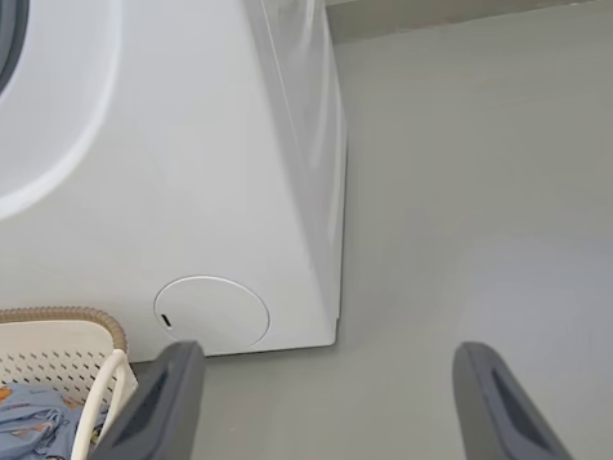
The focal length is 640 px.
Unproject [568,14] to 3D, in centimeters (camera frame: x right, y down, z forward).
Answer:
(41.5, -33.8, 101.8)

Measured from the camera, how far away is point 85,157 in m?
0.464

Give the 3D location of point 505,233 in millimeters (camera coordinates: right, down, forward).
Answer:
(210, 6, 668)

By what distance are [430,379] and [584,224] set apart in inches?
9.66

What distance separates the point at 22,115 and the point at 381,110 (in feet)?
1.829

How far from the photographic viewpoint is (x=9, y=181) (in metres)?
0.503

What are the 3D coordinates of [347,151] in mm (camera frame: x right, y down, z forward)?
(56, -102, 856)

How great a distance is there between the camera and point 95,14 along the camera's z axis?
41.2 cm

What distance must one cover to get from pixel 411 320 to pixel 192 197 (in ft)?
0.829

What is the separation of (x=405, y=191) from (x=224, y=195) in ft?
1.104

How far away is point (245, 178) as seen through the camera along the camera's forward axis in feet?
1.518

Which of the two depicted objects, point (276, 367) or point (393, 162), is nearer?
point (276, 367)

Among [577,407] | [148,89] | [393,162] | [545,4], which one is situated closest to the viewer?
[148,89]

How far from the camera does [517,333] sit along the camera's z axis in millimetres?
568

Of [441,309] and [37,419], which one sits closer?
[37,419]

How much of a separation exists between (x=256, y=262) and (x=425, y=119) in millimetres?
449

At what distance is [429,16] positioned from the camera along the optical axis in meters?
1.067

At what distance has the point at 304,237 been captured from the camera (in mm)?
496

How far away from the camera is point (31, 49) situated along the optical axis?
433 mm

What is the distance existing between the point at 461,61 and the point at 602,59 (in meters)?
0.195

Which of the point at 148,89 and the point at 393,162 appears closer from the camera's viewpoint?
the point at 148,89

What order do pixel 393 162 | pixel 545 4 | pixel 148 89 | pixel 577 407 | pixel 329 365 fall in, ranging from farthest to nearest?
pixel 545 4, pixel 393 162, pixel 329 365, pixel 577 407, pixel 148 89

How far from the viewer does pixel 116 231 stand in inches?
19.94
